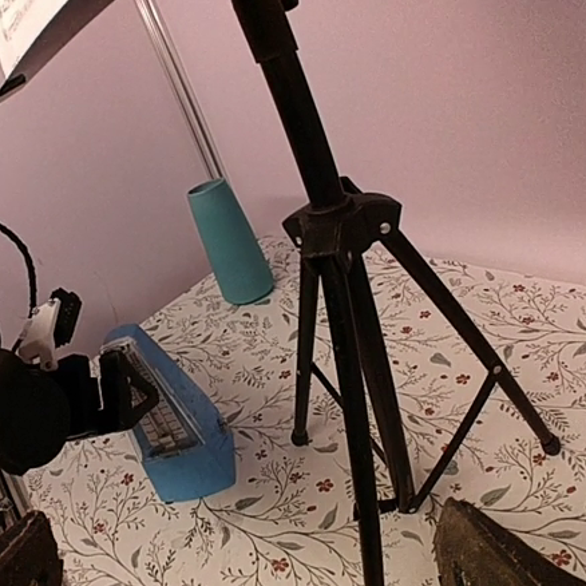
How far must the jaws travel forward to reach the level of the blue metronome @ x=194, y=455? 27.9 cm.
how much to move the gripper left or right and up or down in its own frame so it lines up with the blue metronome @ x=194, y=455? Left 4.9 cm and down 24.3 cm.
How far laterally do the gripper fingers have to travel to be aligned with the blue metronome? Left 4.9 cm.
